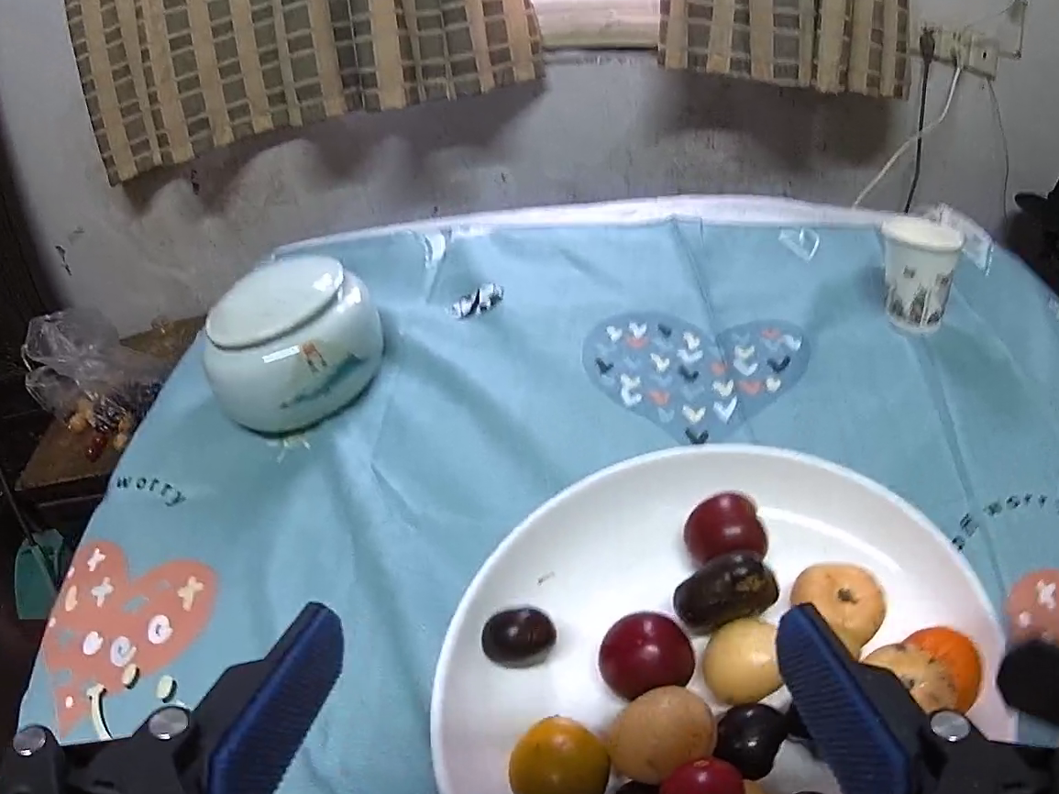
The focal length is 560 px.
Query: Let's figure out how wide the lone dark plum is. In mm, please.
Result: ~32 mm
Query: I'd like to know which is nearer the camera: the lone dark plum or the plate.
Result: The lone dark plum
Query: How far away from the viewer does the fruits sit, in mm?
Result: ~177 mm
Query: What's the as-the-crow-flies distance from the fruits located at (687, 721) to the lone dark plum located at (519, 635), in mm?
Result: ~81 mm
